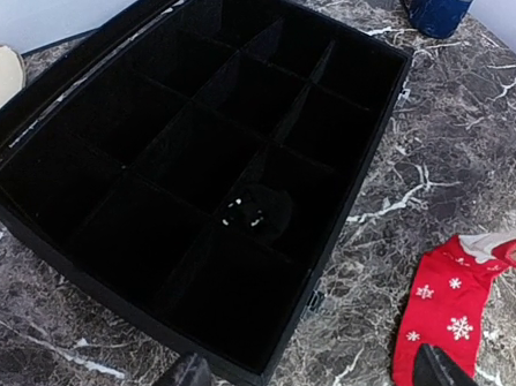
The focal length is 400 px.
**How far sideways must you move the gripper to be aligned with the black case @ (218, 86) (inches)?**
Left 3.3 inches

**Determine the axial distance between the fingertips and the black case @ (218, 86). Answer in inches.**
11.7 inches

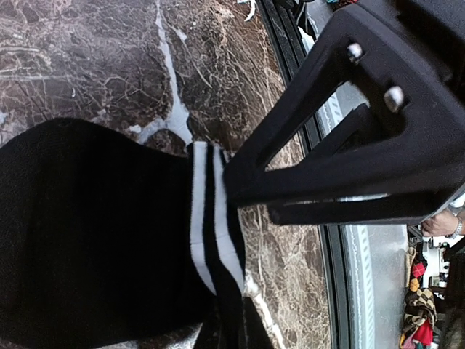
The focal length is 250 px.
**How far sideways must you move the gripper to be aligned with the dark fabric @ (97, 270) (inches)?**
Left 1.8 inches

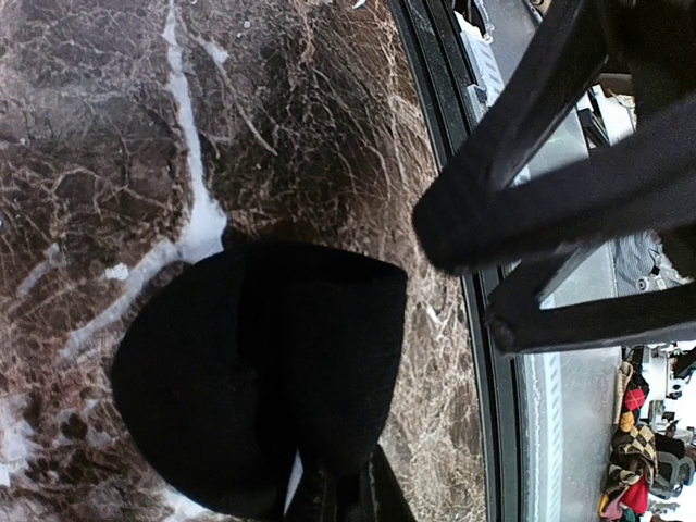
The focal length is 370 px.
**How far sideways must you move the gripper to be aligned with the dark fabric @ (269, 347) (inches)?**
Left 0.8 inches

